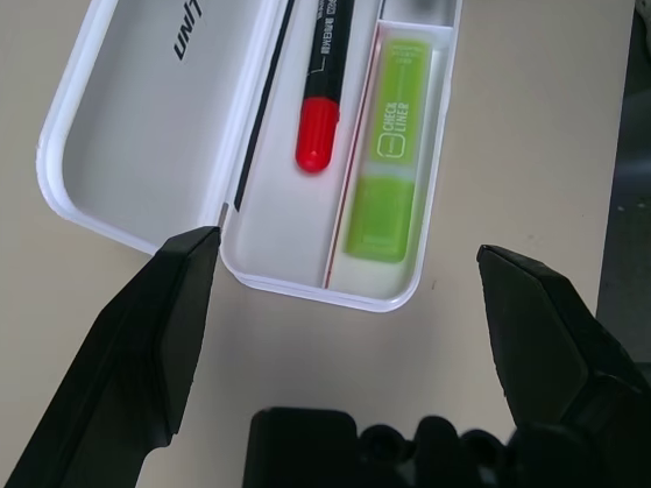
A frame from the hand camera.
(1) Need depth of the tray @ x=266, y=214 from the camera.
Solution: ~21.2 centimetres
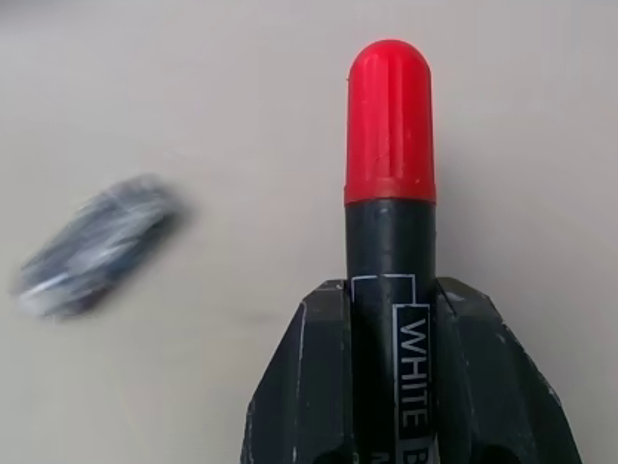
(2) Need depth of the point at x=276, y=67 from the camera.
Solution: ~19.7 centimetres
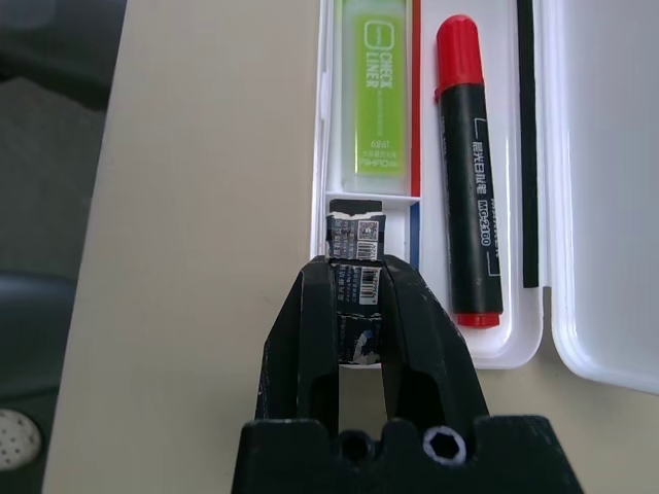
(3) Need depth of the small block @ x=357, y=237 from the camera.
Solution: ~11.8 centimetres
